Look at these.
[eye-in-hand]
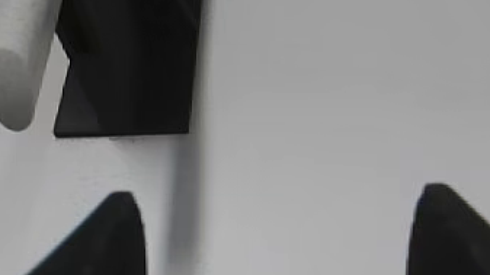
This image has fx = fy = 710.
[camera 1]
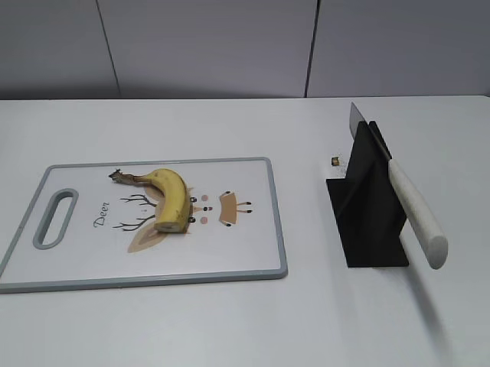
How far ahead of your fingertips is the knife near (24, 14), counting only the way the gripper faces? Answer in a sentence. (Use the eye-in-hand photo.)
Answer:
In the gripper's forward direction, the gap from the tips to the knife near (24, 14) measures 0.156 m.
